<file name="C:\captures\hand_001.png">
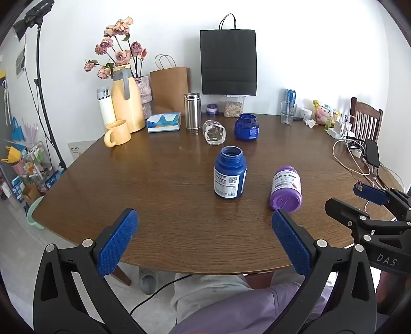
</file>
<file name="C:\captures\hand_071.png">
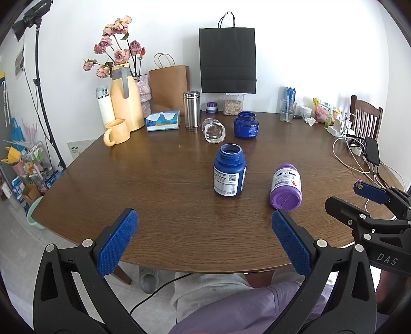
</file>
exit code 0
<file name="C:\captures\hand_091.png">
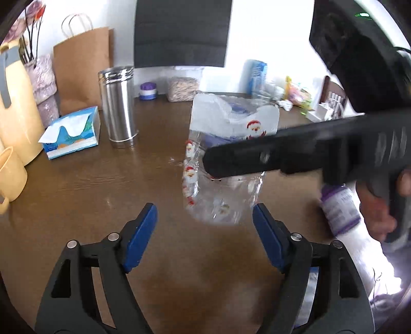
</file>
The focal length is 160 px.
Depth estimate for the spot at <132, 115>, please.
26.0 cm
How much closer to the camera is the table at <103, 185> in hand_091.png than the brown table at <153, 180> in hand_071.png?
16.1 cm
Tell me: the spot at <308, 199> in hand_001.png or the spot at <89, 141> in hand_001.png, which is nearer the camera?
The spot at <308, 199> in hand_001.png
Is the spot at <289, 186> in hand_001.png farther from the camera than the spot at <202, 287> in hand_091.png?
Yep
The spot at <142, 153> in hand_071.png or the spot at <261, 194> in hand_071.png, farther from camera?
The spot at <142, 153> in hand_071.png
